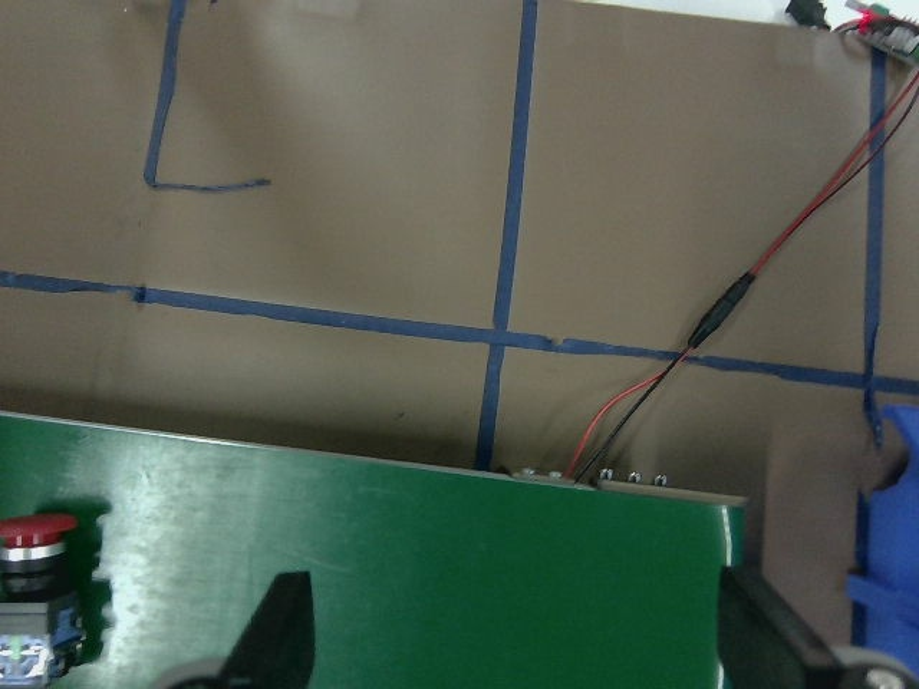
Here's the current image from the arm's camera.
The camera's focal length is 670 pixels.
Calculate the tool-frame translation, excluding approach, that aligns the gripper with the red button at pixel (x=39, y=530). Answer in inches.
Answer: left by 9.0 in / down by 2.2 in
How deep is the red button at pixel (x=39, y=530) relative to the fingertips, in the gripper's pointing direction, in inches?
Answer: 6.8 in
